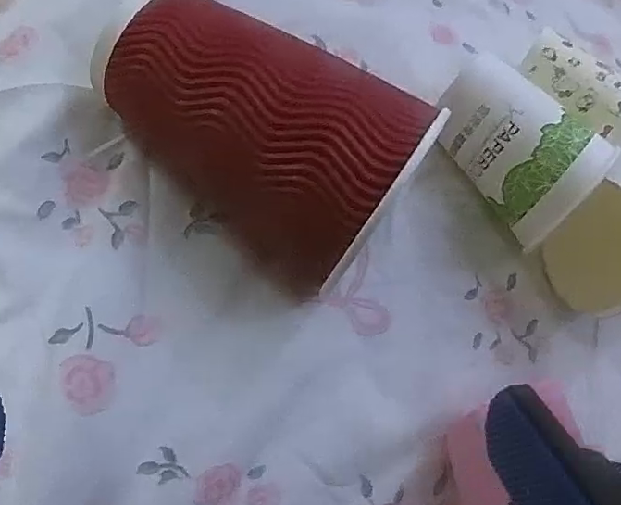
Give me the range from the camera to the point at (427, 490). Give it in meters. Leave out the unit. 0.224
Tell me the distance from the camera to the point at (408, 381). Give it in meters. Leave out the unit. 0.241
What is the distance between the camera and the point at (200, 386) (meters)? Leave out the unit. 0.207
How big is the depth gap between the point at (541, 284) and the point at (250, 172) (meters)? Leave out the unit. 0.091
Please report the distance between the lens and the point at (269, 459). Give it in meters. Leave out the unit. 0.207
Could you estimate how far the point at (237, 397) is from the camera (meters)? Leave out the unit. 0.211
what is distance between the point at (427, 490) and the point at (541, 284)
Give it in meters. Leave out the unit. 0.125
Estimate, in the real 3D scene, the distance from the point at (408, 381) to the point at (200, 386). Give it in meters. Leave out the unit. 0.090
